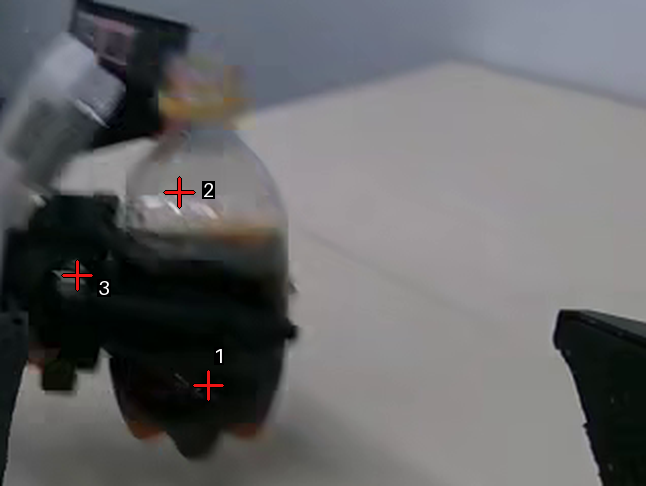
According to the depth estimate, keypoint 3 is 28.2 cm from the camera.
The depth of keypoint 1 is 29.8 cm.
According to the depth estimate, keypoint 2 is 28.2 cm from the camera.
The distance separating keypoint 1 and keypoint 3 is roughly 6.4 cm.
